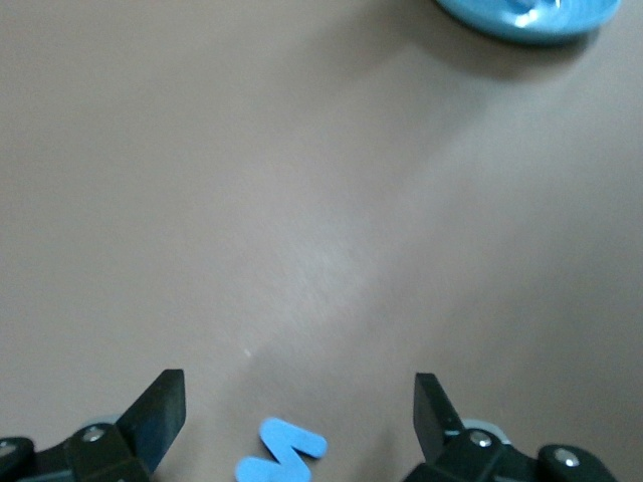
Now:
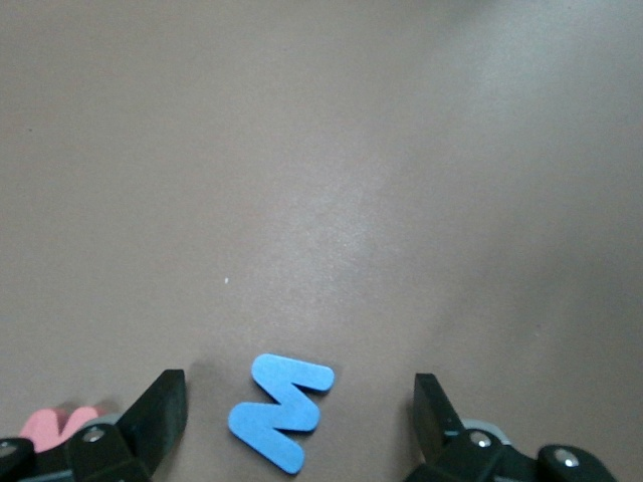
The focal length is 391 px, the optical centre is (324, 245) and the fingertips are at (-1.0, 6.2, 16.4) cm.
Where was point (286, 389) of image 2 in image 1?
[286, 451]
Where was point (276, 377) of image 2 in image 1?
[279, 438]
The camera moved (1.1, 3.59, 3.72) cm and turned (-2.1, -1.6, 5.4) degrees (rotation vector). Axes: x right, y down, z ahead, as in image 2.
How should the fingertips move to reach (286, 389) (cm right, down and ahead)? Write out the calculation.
Same point in image 1: (286, 451)
Lens distortion: small
Corrected for the turn = (286, 451) rotated by (2.1, 1.6, -5.4) degrees = (316, 435)
Shift in y = 435 − 389 = 46 px
Pixels from centre = 435 − 245 = 190 px
Depth = (focal length × move down − pixels from centre × move ahead) ÷ shift = (391 × 3.59 − 190 × 3.72) ÷ 46 = (1403.69 − 706.8) ÷ 46 = 696.89 ÷ 46 = 15.1 cm
Right of the camera = (x − centre x) × depth ÷ focal length = (286 − 324) × 15.1 ÷ 391 = -1.5 cm
Down from the camera = (y − centre y) × depth ÷ focal length = (389 − 245) × 15.1 ÷ 391 = 5.6 cm
Offset = (right, down, depth) − fingertips = (-1.5, 5.6, 15.1) − (-1.0, 6.2, 16.4) = (-0.5, -0.6, -1.3) cm
Between the fingers? yes
